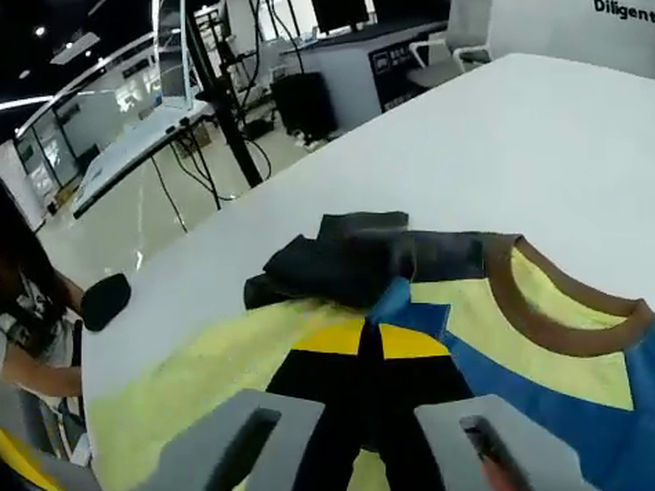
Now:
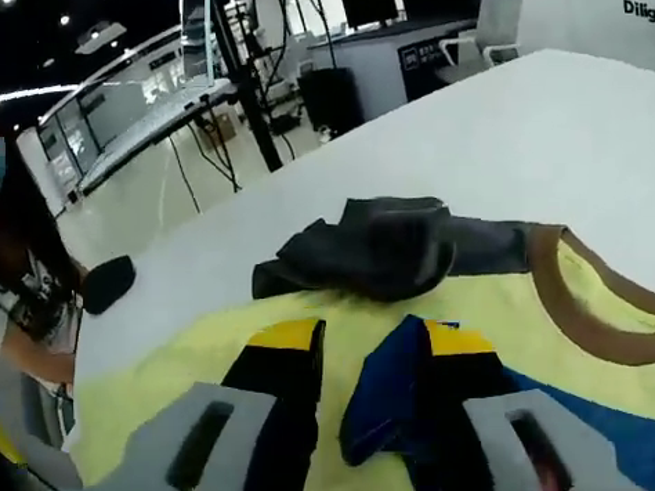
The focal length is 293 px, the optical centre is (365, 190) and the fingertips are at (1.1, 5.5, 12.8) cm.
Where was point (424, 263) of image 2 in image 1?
[390, 274]
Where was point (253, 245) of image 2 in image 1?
[241, 259]
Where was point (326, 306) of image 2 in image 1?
[309, 313]
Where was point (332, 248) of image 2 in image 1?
[311, 262]
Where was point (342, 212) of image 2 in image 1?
[319, 227]
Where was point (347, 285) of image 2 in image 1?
[326, 294]
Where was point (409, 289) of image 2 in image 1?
[378, 297]
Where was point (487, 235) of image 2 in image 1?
[447, 246]
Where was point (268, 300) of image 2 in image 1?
[260, 310]
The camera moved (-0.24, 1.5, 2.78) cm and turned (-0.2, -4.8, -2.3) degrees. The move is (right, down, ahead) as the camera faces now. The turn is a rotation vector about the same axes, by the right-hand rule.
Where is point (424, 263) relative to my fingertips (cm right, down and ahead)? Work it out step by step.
In image 1: (390, 274)
Lens distortion: too large to triangulate
Estimated depth: about 14.3 cm
Right of the camera: about 3.0 cm
Down from the camera: about 3.7 cm
From the fingertips = (right, down, depth) - fingertips = (3.0, 3.7, 14.3) - (1.1, 5.5, 12.8) = (1.9, -1.8, 1.5) cm
Is that point where the fingertips would close? no
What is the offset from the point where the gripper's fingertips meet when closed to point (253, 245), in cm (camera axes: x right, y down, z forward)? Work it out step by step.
In image 1: (241, 259)
Lens distortion: too large to triangulate
Estimated depth: about 25.9 cm
Right of the camera: about -10.6 cm
Down from the camera: about 5.2 cm
From the fingertips = (right, down, depth) - fingertips = (-10.6, 5.2, 25.9) - (1.1, 5.5, 12.8) = (-11.7, -0.3, 13.1) cm
Is that point where the fingertips would close? no
